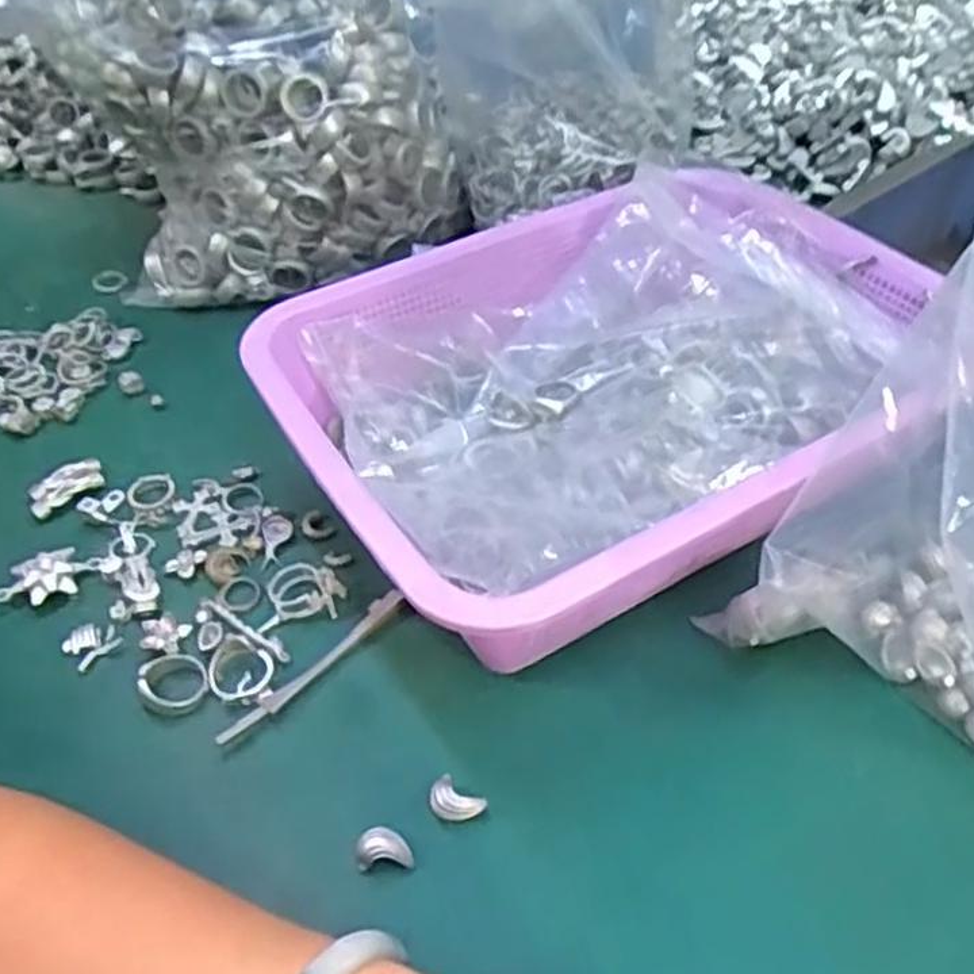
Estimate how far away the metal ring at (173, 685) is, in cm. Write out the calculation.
Edges: (136, 685), (209, 685)
Physical size ≈ 3.0 cm
Apparent size = 209 − 136 = 73 px
Focal length ≈ 920 px
Distance = focal length × physical size / apparent size = 920 × 3.0 / 73 = 37.8 cm
